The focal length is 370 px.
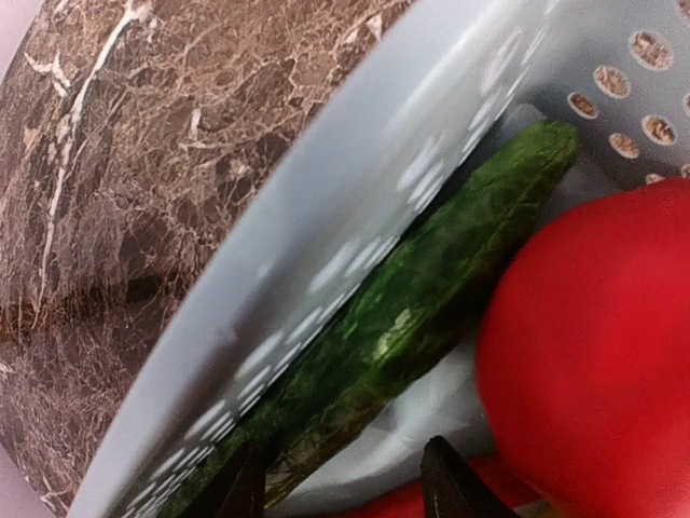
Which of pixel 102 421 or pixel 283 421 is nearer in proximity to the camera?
pixel 283 421

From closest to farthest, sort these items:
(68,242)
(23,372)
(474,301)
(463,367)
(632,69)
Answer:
(632,69)
(474,301)
(463,367)
(68,242)
(23,372)

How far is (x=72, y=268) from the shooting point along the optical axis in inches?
5.55

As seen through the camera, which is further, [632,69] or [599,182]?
[599,182]

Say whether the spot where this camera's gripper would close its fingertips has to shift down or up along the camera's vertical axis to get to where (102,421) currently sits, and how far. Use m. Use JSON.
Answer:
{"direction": "down", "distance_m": 0.027}

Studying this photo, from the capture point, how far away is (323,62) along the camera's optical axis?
10.8 cm

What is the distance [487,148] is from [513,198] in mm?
23

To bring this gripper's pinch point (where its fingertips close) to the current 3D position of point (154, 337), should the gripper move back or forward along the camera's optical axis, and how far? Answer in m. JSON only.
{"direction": "forward", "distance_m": 0.040}

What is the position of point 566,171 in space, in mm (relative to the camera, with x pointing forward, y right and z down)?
(80, 59, -23)

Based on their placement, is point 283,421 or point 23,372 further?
point 23,372

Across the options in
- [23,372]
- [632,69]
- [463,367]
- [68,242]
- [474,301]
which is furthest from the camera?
[23,372]

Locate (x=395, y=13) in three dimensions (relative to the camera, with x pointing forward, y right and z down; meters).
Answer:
(0.101, 0.019, -0.080)

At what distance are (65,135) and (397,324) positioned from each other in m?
0.17

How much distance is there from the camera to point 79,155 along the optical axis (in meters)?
0.14

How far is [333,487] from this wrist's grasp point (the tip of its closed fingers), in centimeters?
3.8

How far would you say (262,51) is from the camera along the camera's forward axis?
0.11 metres

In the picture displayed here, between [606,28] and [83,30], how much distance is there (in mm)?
208

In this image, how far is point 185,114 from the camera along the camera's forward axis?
0.12 meters

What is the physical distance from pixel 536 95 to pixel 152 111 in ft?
0.43

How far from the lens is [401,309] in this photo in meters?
0.08

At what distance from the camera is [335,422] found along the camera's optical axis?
8.7cm

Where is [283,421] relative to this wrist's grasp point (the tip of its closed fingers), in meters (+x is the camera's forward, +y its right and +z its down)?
(-0.002, -0.016, -0.012)

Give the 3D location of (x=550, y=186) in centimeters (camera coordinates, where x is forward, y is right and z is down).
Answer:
(7.9, 5.3, -1.8)

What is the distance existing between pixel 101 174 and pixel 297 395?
121mm

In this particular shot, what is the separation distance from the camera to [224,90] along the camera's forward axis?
0.12 m

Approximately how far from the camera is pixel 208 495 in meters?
0.06

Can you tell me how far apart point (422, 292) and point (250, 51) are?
0.325 ft
